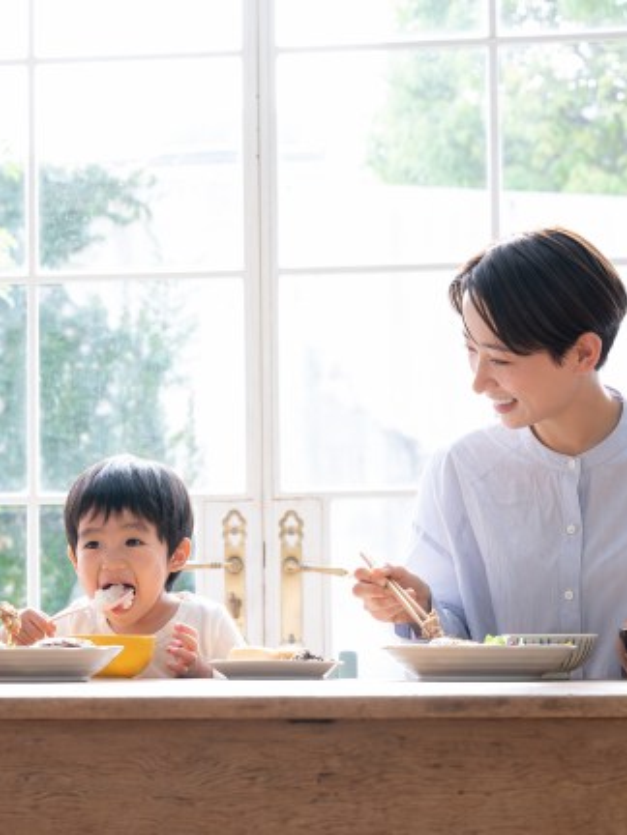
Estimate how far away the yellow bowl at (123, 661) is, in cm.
225.0
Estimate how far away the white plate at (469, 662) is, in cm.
201.0
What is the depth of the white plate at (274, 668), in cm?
219.5
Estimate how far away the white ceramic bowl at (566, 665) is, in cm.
211.1
